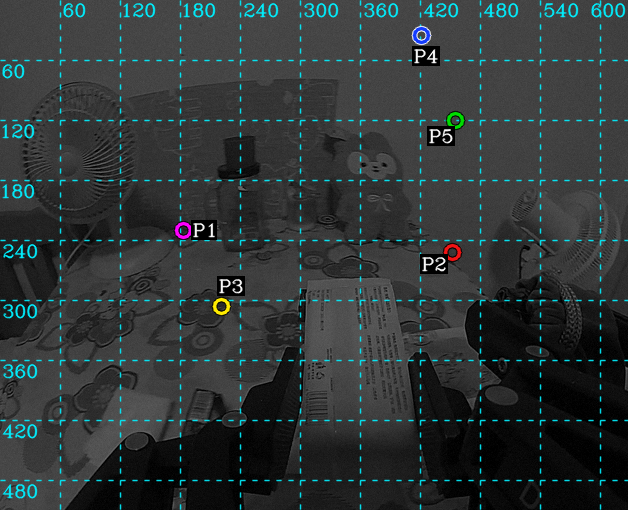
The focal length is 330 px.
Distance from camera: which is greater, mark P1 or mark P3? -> Mark P1 is further.
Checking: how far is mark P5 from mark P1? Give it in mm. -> approx 626 mm
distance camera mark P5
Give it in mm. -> Its depth is about 646 mm.
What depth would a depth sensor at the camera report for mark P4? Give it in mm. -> Depth: 549 mm.
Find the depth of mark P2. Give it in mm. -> Roughly 804 mm.
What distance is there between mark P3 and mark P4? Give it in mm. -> ~629 mm
